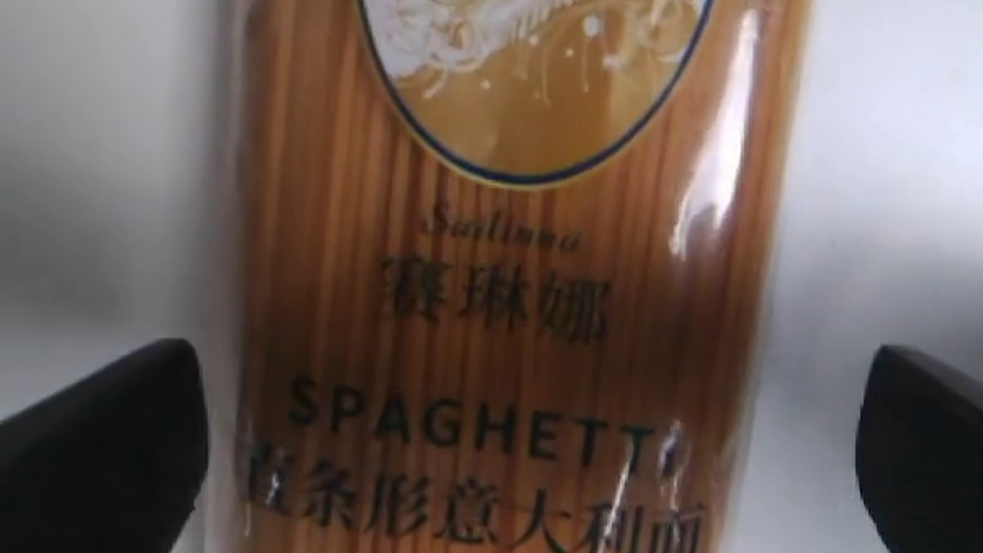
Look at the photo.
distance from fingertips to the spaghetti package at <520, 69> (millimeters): 55
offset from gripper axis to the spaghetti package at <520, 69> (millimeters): 1 left; 53 up
